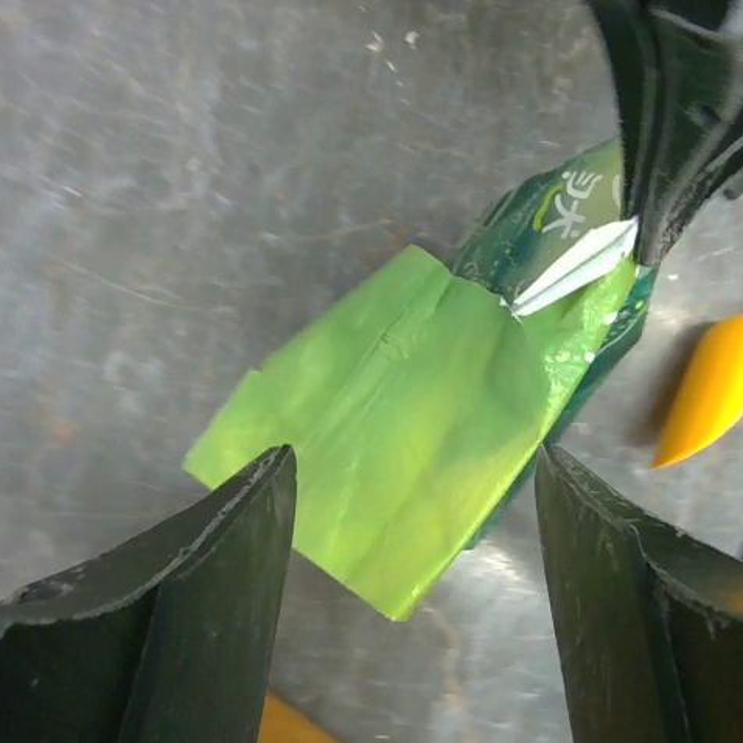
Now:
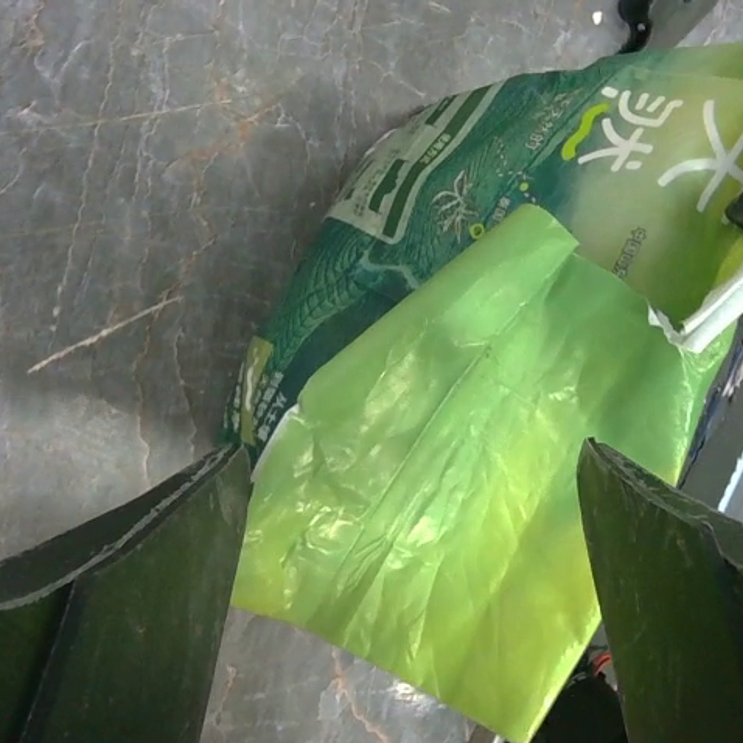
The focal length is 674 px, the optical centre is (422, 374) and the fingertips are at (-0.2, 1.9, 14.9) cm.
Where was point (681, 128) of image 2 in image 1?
[599, 198]
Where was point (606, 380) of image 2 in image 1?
[483, 356]
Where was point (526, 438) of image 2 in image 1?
[424, 403]
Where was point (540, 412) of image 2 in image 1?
[436, 383]
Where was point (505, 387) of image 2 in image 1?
[409, 366]
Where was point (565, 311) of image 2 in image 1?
[450, 312]
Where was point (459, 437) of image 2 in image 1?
[372, 402]
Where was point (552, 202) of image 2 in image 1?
[520, 260]
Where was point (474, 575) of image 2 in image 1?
[379, 501]
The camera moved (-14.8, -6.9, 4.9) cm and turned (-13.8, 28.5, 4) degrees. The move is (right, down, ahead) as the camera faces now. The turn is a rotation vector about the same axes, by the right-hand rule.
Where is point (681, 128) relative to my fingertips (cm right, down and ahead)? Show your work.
In image 1: (599, 198)
Lens distortion: small
Corrected for the turn = (599, 198) rotated by (13.8, -28.5, -4) degrees = (235, 5)
Shift in x = 235 - 681 = -446 px
Pixels from centre = 235 - 422 = -187 px
Depth = (focal length × move right - pixels from centre × move ahead) / shift = (674 × (-14.8) - (-187) × 4.9) / (-446) = (-9975.2 - (-916.3)) / (-446) = -9058.9 / (-446) = 20.3 cm
Right of the camera = (x - centre x) × depth / focal length = (681 - 422) × 20.3 / 674 = 7.8 cm
Down from the camera = (y - centre y) × depth / focal length = (128 - 374) × 20.3 / 674 = -7.4 cm
Offset = (right, down, depth) - fingertips = (7.8, -7.4, 20.3) - (-0.2, 1.9, 14.9) = (8.0, -9.3, 5.4) cm
Between the fingers? no
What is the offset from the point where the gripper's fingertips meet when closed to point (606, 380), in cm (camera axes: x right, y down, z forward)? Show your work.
In image 1: (483, 356)
Lens distortion: small
Corrected for the turn = (483, 356) rotated by (13.8, -28.5, -4) degrees = (117, 185)
Shift in x = 117 - 606 = -489 px
Pixels from centre = 117 - 422 = -305 px
Depth = (focal length × move right - pixels from centre × move ahead) / shift = (674 × (-14.8) - (-305) × 4.9) / (-489) = (-9975.2 - (-1494.5)) / (-489) = -8480.7 / (-489) = 17.3 cm
Right of the camera = (x - centre x) × depth / focal length = (606 - 422) × 17.3 / 674 = 4.7 cm
Down from the camera = (y - centre y) × depth / focal length = (380 - 374) × 17.3 / 674 = 0.2 cm
Offset = (right, down, depth) - fingertips = (4.7, 0.2, 17.3) - (-0.2, 1.9, 14.9) = (4.9, -1.7, 2.4) cm
Between the fingers? no
